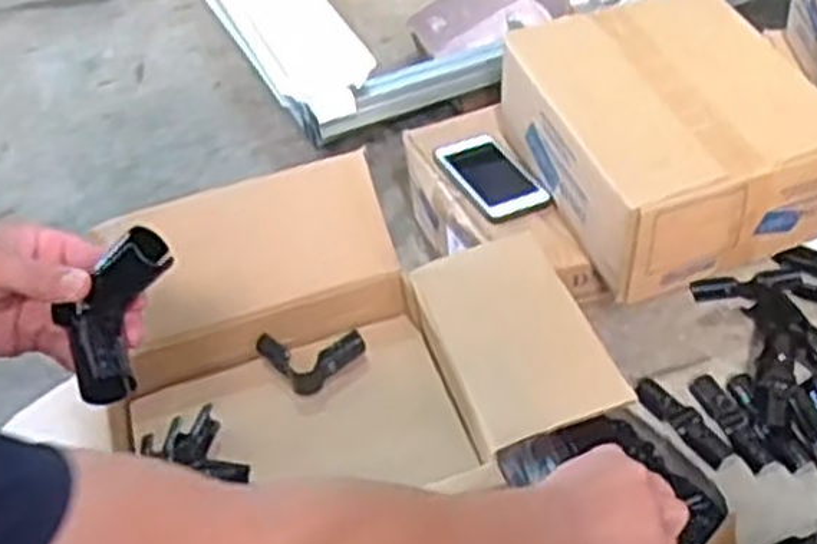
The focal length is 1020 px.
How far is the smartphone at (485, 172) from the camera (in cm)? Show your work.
Edges: (434, 152), (551, 202)
Real size across the line of sight ~ 14.8 cm
Size in pixels = sqrt((551 - 434)**2 + (202 - 152)**2) = 127 px
Depth = focal length * real size / size in pixels = 1020 * 14.8 / 127 = 118.9 cm
